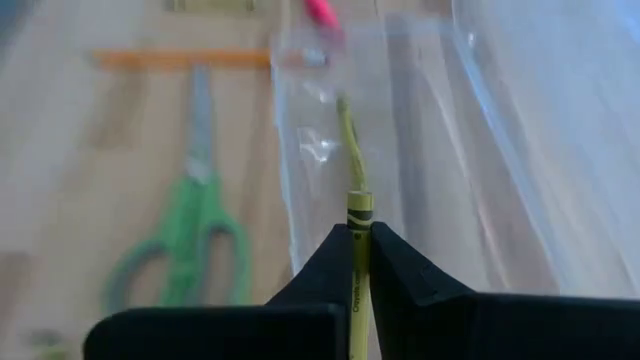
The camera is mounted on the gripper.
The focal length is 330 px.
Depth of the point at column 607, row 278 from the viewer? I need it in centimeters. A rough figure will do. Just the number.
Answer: 18
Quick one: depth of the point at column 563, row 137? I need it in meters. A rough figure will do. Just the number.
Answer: 0.22
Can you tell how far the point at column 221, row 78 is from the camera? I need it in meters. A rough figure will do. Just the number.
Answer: 0.24
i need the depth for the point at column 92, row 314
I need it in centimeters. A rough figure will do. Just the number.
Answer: 17
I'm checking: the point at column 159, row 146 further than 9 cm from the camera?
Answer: Yep
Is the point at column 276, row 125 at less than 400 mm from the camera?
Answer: Yep
